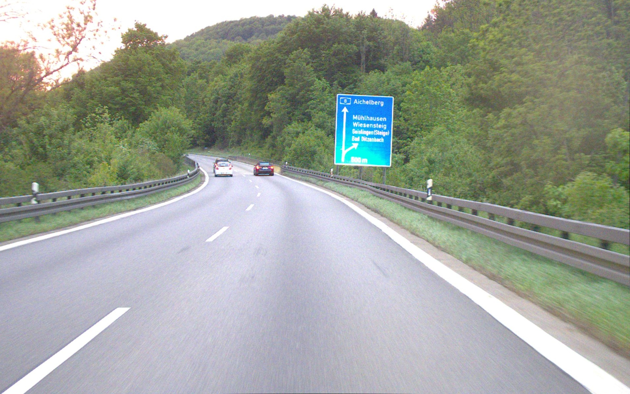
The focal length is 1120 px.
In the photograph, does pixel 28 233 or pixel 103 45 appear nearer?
pixel 28 233

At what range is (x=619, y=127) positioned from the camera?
41267 mm

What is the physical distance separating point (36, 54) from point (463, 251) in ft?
128

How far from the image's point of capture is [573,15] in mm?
40223

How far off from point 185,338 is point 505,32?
35027 millimetres

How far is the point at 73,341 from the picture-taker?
10248 millimetres

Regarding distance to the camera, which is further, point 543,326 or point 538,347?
point 543,326

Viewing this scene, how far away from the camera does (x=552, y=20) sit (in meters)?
40.8

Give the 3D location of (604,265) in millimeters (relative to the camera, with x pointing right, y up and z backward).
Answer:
(3280, -807, -12630)

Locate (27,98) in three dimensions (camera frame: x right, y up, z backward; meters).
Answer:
(-13.03, 4.31, -51.32)

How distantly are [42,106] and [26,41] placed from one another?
4.70 m

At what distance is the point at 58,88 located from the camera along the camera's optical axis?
52.8m

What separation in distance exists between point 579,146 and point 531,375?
3645 cm

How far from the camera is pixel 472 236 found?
22.2 metres

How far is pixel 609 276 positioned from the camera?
12.3 metres

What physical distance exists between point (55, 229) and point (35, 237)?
2.26 metres

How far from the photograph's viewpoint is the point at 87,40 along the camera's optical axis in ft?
163

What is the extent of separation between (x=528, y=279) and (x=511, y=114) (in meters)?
33.5

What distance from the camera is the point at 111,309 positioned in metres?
12.7

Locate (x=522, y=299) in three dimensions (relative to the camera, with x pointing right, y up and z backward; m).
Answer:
(2.52, -1.28, -13.55)

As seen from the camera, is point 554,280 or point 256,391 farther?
point 554,280

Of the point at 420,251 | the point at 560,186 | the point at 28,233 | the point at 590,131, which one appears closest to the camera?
the point at 420,251

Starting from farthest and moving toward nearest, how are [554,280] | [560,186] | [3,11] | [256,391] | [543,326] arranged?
[3,11]
[560,186]
[554,280]
[543,326]
[256,391]
